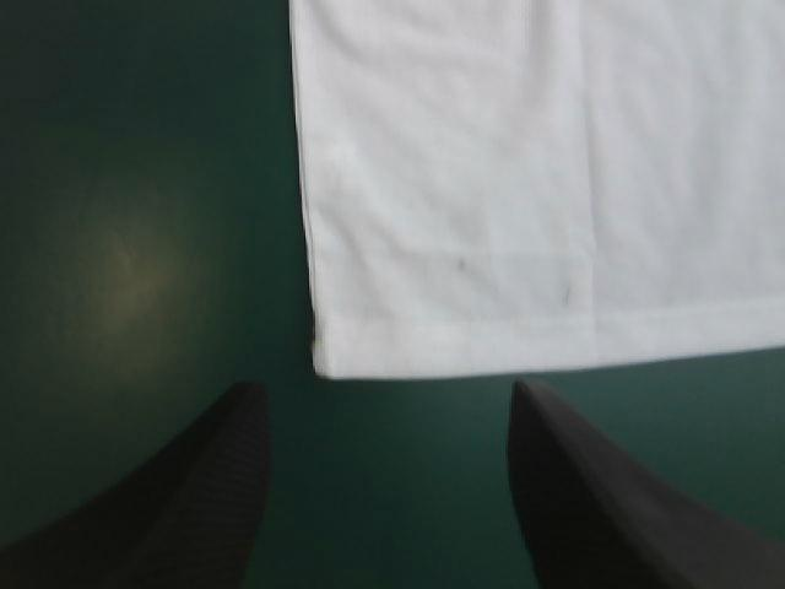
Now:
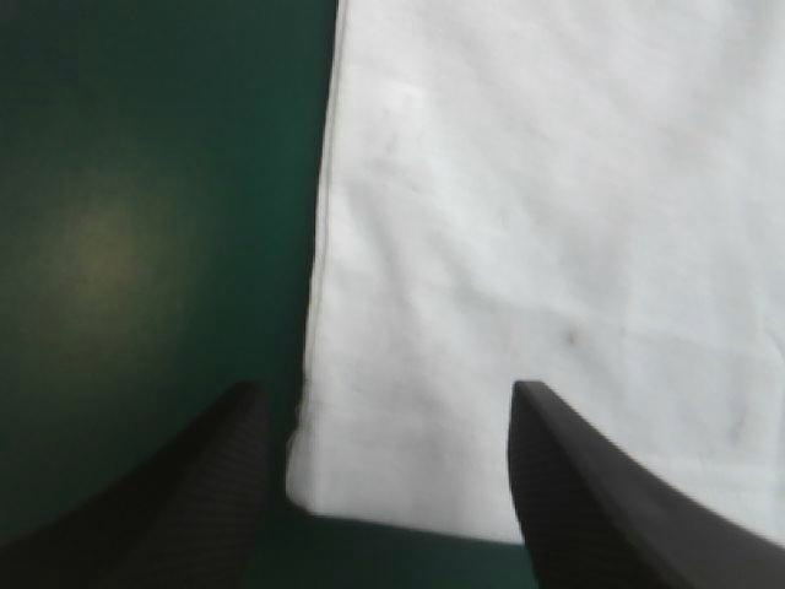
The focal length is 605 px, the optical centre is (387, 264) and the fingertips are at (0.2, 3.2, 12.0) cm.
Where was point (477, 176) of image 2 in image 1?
[392, 186]
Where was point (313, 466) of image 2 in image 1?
[327, 356]
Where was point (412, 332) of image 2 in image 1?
[370, 278]
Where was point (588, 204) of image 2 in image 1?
[457, 190]
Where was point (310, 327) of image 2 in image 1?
[312, 285]
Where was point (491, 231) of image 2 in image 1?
[405, 215]
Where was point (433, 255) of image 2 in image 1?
[374, 235]
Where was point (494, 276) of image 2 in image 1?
[412, 240]
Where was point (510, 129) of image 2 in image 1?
[406, 156]
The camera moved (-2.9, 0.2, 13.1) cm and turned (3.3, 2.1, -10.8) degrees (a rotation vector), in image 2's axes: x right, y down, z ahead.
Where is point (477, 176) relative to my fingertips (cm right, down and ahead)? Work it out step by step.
Match in image 1: (392, 186)
Lens distortion: small
Corrected for the turn = (392, 186) rotated by (-3.3, -2.1, 10.8) degrees = (381, 221)
Disparity in x = 381 − 477 = -96 px
Pixels from centre = 381 − 387 = -6 px
Depth = (focal length × move right − pixels from centre × move ahead) / disparity = (605 × (-2.9) − (-6) × 13.1) / (-96) = (-1754.5 − (-78.6)) / (-96) = -1675.9 / (-96) = 17.5 cm
Right of the camera = (x − centre x) × depth / focal length = (477 − 387) × 17.5 / 605 = 2.6 cm
Down from the camera = (y − centre y) × depth / focal length = (176 − 264) × 17.5 / 605 = -2.5 cm
Offset = (right, down, depth) − fingertips = (2.6, -2.5, 17.5) − (0.2, 3.2, 12.0) = (2.4, -5.7, 5.5) cm
Between the fingers? no
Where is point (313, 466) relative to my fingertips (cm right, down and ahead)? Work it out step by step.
Match in image 1: (327, 356)
Lens distortion: small
Corrected for the turn = (327, 356) rotated by (-3.3, -2.1, 10.8) degrees = (284, 377)
Disparity in y = 377 − 466 = -89 px
Pixels from centre = 377 − 264 = 113 px
Depth = (focal length × move down − pixels from centre × move ahead) / disparity = (605 × 0.2 − 113 × 13.1) / (-89) = (121 − 1480.3) / (-89) = -1359.3 / (-89) = 15.3 cm
Right of the camera = (x − centre x) × depth / focal length = (313 − 387) × 15.3 / 605 = -1.9 cm
Down from the camera = (y − centre y) × depth / focal length = (466 − 264) × 15.3 / 605 = 5.1 cm
Offset = (right, down, depth) − fingertips = (-1.9, 5.1, 15.3) − (0.2, 3.2, 12.0) = (-2.1, 1.9, 3.3) cm
Between the fingers? no
